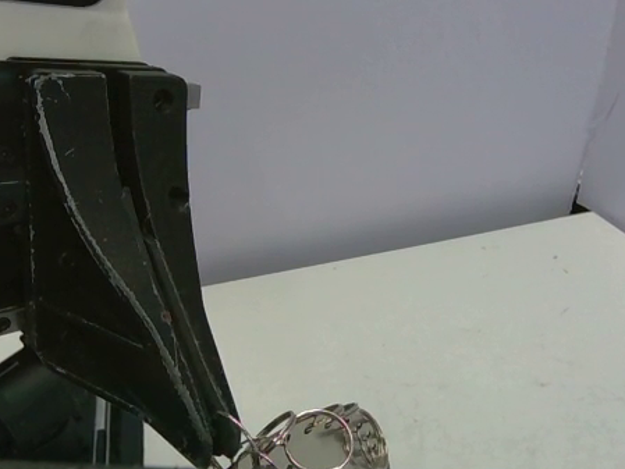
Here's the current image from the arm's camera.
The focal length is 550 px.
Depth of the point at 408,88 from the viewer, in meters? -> 0.713 m
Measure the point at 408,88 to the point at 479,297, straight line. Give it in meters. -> 0.281 m
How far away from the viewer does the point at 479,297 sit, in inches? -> 27.5 in
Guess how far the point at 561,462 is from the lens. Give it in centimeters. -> 49.4 cm
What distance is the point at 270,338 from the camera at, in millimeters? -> 659 mm
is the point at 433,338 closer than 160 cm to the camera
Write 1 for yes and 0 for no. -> 1
